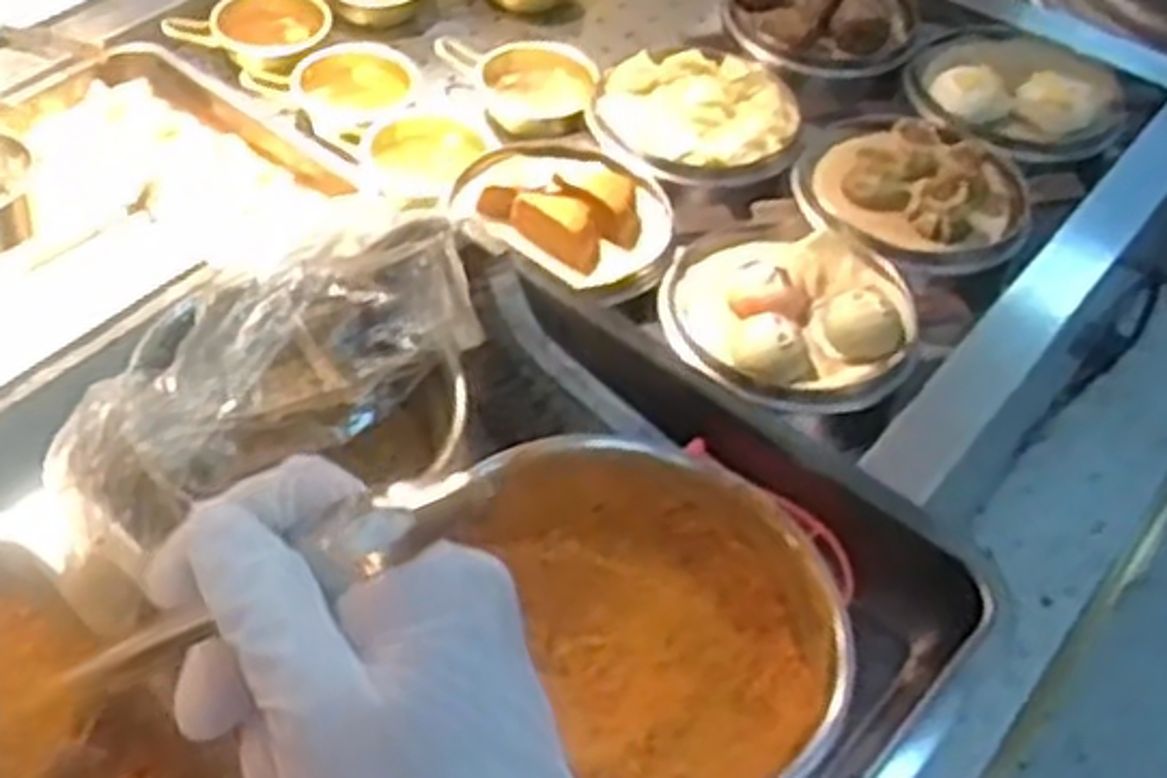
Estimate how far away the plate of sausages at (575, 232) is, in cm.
109.5
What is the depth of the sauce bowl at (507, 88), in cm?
128.3
